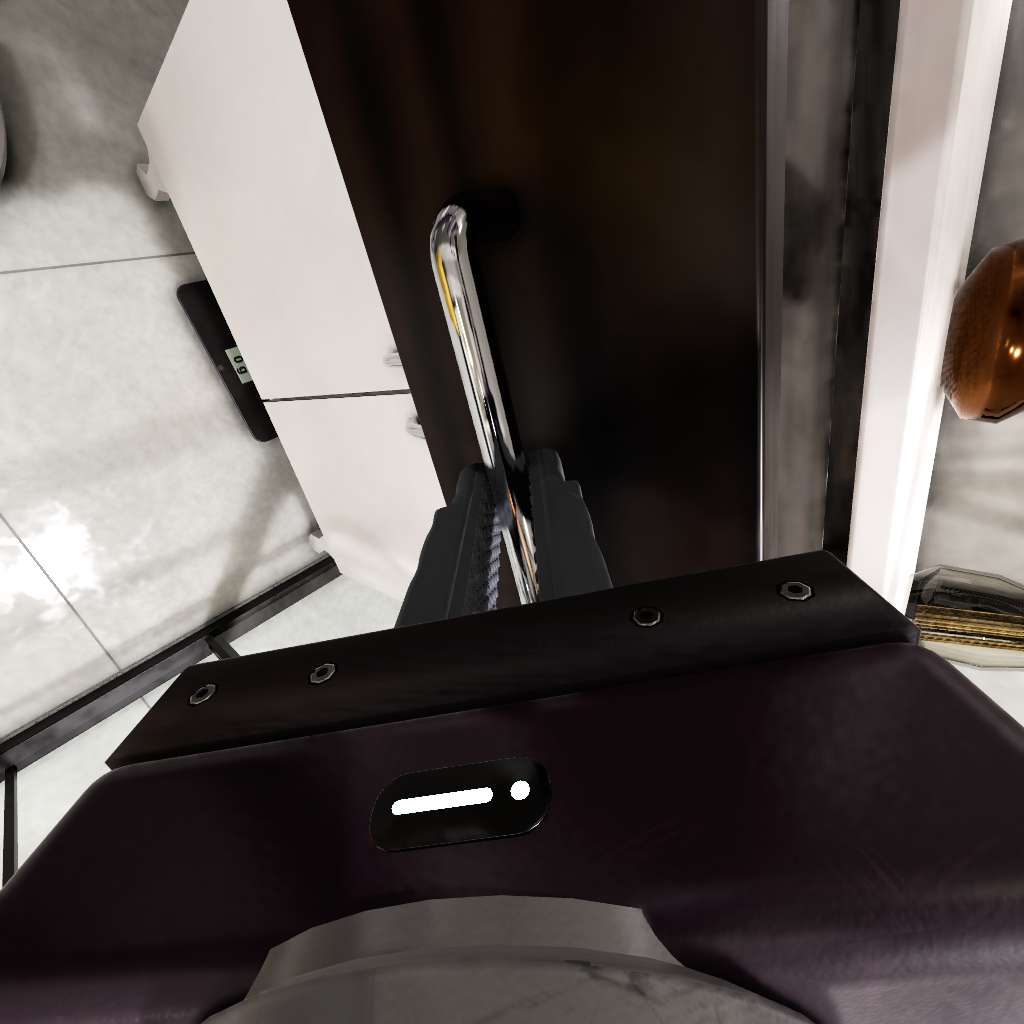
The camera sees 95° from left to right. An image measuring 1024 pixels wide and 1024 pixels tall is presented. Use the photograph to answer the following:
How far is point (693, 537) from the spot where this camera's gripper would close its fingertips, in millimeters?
70

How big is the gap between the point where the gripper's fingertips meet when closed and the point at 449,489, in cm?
7.4

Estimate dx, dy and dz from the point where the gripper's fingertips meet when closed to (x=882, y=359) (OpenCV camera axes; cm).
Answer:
(16.6, -5.8, 2.4)

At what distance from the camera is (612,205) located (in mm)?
130

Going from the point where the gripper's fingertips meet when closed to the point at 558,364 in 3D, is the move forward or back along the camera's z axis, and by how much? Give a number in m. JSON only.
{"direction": "back", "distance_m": 0.019}

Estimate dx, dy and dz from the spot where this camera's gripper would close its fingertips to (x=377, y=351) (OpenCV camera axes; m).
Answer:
(-0.140, -0.155, 0.294)

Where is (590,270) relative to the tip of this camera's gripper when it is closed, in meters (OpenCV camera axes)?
(0.023, -0.063, -0.043)

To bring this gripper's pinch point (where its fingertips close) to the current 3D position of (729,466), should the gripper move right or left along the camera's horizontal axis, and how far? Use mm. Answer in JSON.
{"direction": "right", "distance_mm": 65}

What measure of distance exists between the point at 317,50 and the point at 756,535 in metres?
0.235

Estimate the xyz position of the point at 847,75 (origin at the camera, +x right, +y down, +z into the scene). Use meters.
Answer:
(0.213, -0.278, 0.295)

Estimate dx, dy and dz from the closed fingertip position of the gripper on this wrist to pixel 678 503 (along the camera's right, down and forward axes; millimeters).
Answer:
(56, 8, -26)

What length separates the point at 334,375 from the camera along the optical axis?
0.562 m

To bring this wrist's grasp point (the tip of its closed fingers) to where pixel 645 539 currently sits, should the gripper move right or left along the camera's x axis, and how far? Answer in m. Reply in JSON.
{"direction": "right", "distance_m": 0.050}

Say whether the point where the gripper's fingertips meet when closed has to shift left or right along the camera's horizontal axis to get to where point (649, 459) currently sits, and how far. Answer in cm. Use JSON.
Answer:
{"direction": "right", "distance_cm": 4.6}

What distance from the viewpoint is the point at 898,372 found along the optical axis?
0.208 m

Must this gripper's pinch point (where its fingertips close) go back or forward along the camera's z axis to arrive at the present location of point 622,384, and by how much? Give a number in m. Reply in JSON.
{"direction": "back", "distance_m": 0.032}

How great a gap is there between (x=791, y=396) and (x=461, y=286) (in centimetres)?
36.6

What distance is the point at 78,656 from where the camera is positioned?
749mm

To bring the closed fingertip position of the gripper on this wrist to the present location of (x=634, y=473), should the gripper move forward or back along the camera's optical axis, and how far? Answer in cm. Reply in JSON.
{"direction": "back", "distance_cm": 1.9}

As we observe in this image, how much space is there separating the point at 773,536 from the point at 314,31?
24.4 centimetres
